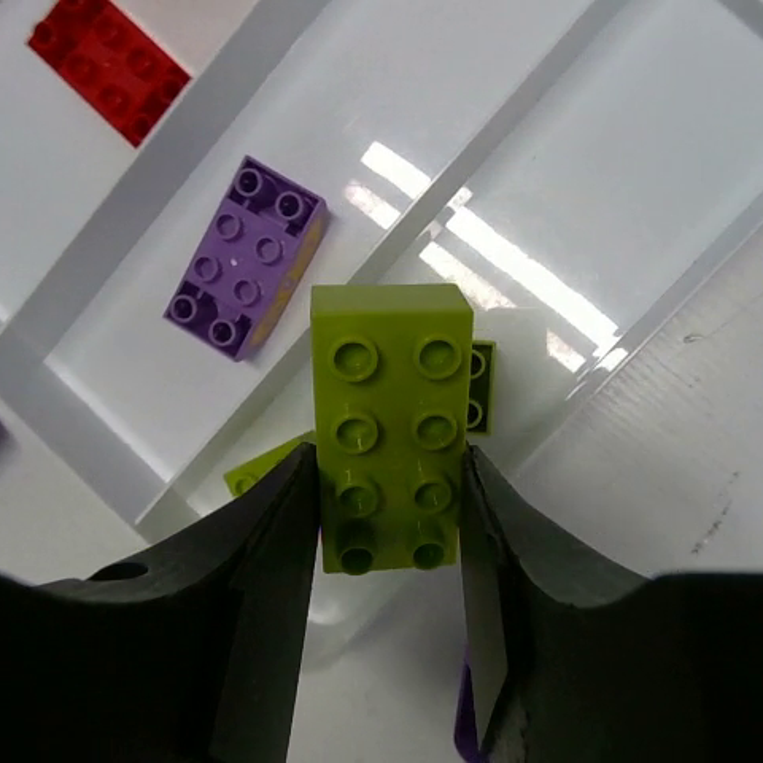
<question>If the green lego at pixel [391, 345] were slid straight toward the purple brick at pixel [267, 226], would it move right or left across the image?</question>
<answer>left</answer>
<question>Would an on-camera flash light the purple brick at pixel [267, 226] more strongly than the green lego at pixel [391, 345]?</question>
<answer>no</answer>
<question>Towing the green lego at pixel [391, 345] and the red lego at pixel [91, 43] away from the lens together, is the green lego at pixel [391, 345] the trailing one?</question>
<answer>yes</answer>
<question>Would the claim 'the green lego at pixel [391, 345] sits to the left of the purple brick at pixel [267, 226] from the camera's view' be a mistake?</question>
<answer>yes</answer>
